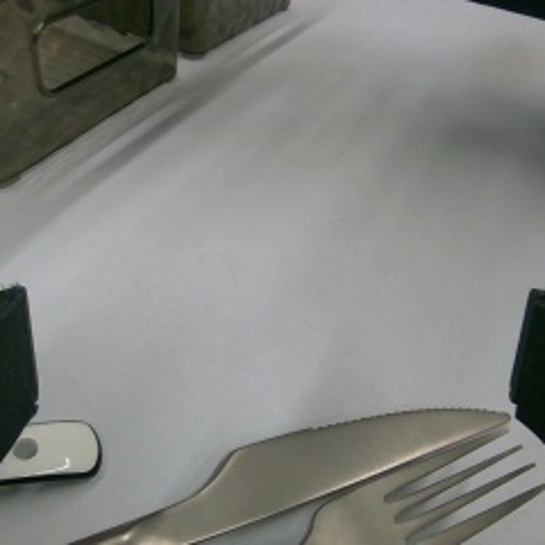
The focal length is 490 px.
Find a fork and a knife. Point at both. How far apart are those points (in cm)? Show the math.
Fork: pixel (371, 516), depth: about 13.9 cm
Knife: pixel (287, 471), depth: about 14.5 cm
Difference in the image plane: about 2.6 cm
Depth difference = 14.5 - 13.9 = 0.6 cm
Distance = sqrt(difference in the image plane^2 + depth difference^2) = sqrt(2.6^2 + 0.6^2) = 2.7 cm
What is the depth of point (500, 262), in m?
0.224
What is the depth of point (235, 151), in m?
0.262
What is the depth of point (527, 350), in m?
0.074
